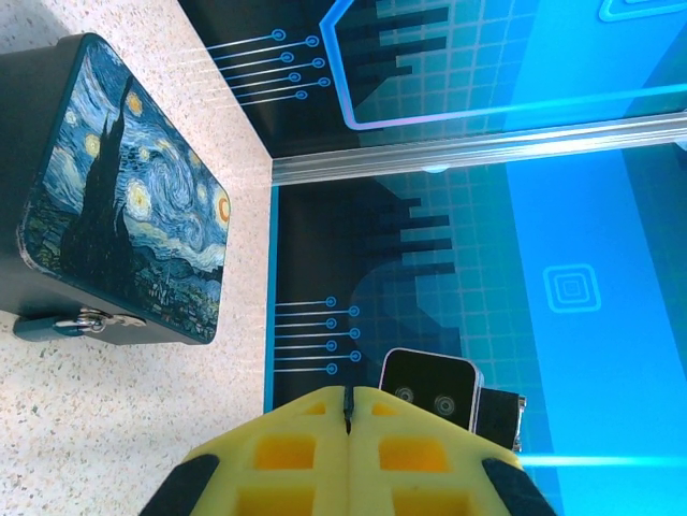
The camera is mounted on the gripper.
Q: How far ahead of your fingertips is the Starry Night box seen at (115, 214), counting only the way the gripper faces?
A. 13cm
B. 7cm
A: A
Q: How far sideways must you move the gripper to be aligned with the Starry Night box?
A. left by 12cm
B. right by 12cm
A: A
